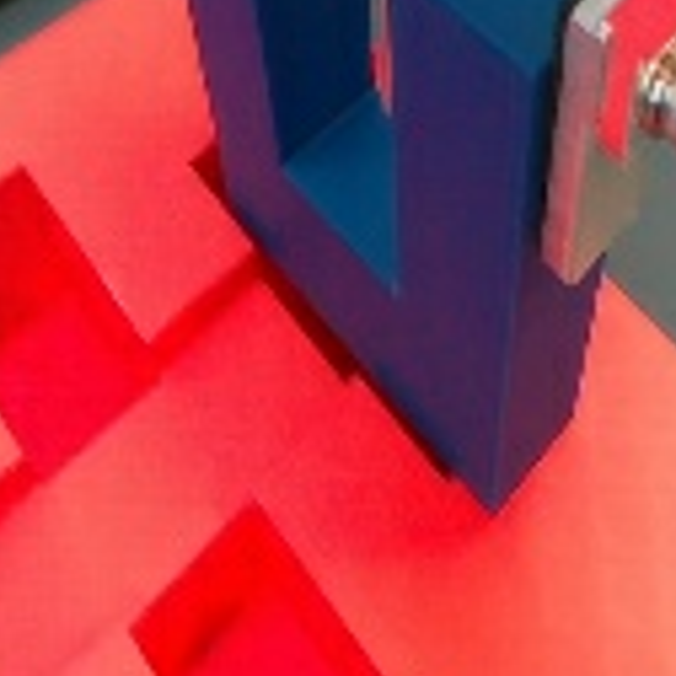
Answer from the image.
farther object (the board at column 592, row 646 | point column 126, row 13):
point column 126, row 13
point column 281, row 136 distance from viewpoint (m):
0.194
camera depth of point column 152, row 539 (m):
0.205
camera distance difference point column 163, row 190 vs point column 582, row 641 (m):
0.062
